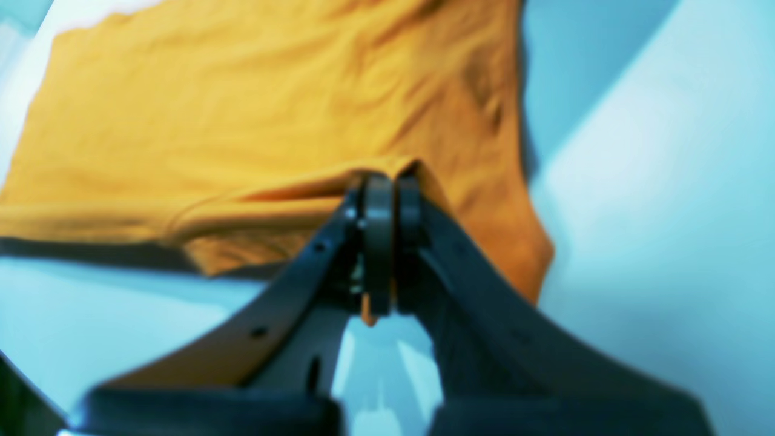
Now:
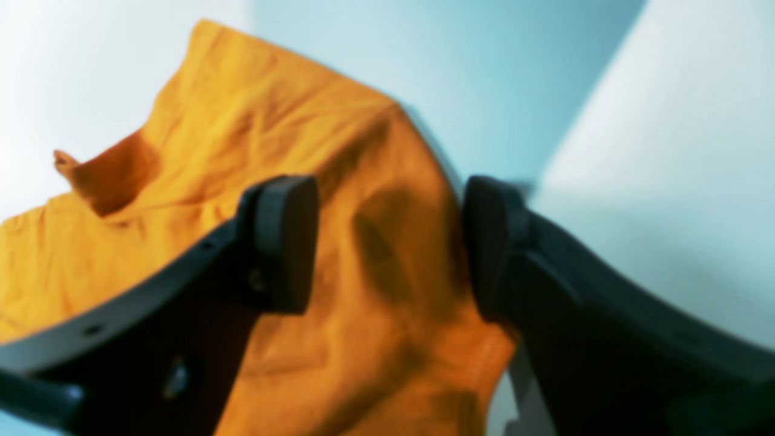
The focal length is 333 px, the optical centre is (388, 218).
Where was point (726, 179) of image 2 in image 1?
[750, 55]
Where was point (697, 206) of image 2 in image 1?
[731, 70]
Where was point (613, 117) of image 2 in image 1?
[680, 22]
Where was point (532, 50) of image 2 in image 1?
out of view
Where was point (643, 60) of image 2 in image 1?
out of view
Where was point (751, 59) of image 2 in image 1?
out of view
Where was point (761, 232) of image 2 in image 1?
[771, 83]
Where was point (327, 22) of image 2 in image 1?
out of view
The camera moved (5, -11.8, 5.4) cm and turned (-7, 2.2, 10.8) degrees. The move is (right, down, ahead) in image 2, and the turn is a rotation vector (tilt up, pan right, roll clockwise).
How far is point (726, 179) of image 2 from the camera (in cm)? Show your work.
Match in image 1: (750, 55)
Lens distortion: too large to triangulate
Depth by eye ≈ 9.7 cm
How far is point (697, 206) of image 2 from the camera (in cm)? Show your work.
Match in image 1: (731, 70)
Lens distortion: too large to triangulate
Depth by eye ≈ 9.9 cm
